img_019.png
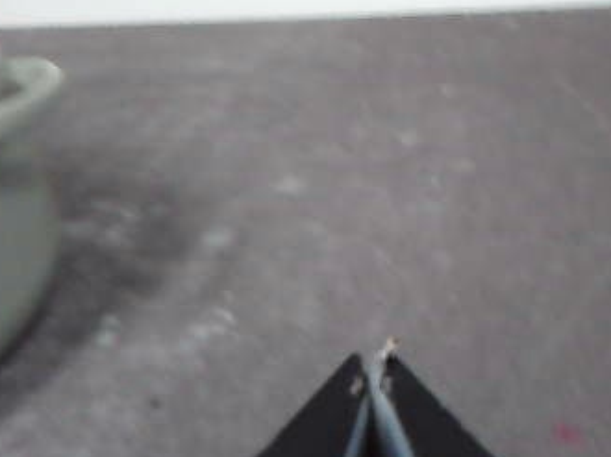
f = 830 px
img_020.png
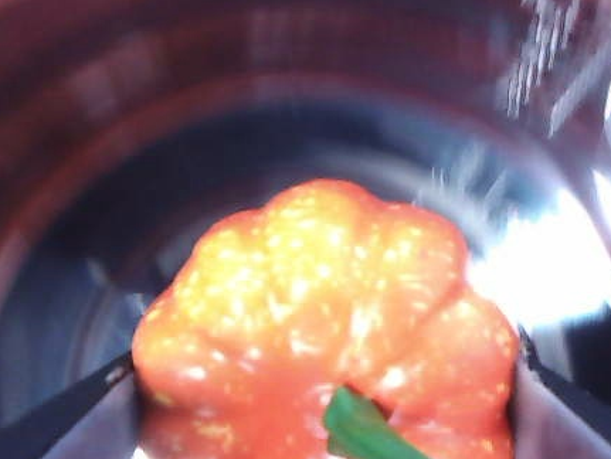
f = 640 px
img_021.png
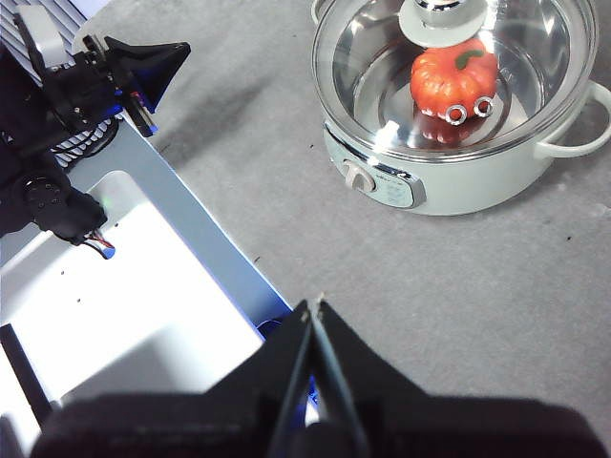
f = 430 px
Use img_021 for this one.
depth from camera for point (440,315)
43.2 centimeters
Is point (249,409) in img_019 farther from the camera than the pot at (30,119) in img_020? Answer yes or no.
yes
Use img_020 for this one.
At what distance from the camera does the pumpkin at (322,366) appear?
11.6 centimeters
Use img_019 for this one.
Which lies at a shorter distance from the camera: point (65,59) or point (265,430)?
point (265,430)
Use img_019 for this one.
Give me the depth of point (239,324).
37.7 centimeters
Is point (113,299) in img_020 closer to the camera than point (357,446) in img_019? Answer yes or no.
no
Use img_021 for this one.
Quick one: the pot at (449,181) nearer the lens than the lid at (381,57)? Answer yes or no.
yes
